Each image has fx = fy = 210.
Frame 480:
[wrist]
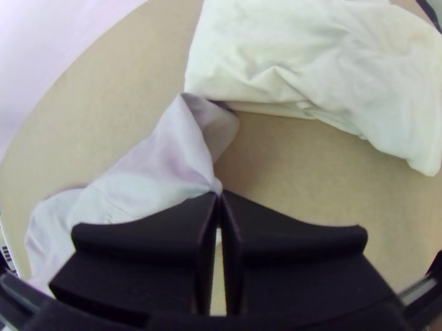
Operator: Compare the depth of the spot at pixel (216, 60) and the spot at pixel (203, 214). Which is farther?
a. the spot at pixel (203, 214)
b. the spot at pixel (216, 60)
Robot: b.
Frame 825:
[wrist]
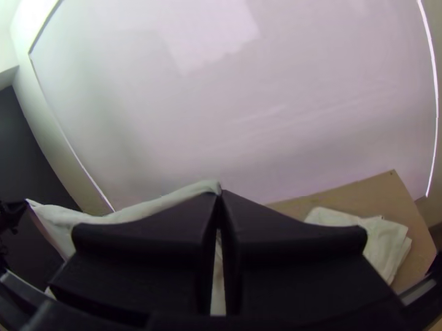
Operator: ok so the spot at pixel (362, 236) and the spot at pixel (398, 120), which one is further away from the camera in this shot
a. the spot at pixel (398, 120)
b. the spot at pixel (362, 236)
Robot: a.
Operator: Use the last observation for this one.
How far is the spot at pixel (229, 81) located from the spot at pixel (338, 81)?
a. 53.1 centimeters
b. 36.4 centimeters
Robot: b.
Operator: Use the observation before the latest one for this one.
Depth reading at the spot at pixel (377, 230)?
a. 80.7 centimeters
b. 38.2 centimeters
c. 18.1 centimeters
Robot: c.
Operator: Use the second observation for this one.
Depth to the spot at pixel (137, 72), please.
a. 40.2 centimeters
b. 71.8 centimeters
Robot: b.
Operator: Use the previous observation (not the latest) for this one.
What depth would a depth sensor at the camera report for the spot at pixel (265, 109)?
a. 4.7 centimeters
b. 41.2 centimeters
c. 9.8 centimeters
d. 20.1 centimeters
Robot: d.
